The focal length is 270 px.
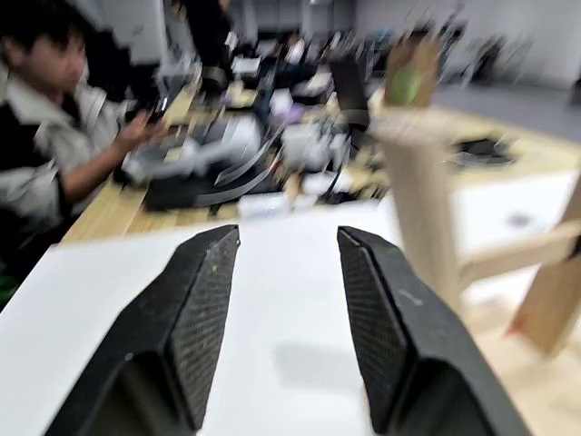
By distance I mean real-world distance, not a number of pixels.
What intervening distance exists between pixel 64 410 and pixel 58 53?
97.9 centimetres

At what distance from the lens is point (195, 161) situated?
23.32 inches

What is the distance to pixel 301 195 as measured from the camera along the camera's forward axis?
0.576 m

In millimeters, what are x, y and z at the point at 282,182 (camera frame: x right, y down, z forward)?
(-15, -99, 617)

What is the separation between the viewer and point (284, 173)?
627 mm

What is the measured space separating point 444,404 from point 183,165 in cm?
64.7

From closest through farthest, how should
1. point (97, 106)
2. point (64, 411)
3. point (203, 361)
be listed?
point (64, 411)
point (203, 361)
point (97, 106)

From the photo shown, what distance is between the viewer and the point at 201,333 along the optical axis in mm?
64

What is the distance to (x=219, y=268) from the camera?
76 millimetres

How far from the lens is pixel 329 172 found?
2.082 ft

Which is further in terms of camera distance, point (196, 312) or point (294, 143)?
point (294, 143)

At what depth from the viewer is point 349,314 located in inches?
3.26

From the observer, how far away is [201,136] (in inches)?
25.64

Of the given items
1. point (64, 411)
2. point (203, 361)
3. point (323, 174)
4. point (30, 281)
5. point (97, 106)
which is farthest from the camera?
point (97, 106)

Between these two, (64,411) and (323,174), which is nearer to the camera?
(64,411)

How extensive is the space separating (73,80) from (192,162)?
486 millimetres

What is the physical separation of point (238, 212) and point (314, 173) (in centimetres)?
18.4

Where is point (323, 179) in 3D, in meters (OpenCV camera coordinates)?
(0.072, -0.098, 0.578)

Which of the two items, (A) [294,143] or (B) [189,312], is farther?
(A) [294,143]

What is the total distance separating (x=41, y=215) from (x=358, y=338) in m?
0.839

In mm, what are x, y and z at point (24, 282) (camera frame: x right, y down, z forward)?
(-411, 89, 423)

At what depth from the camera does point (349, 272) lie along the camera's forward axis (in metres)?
0.081
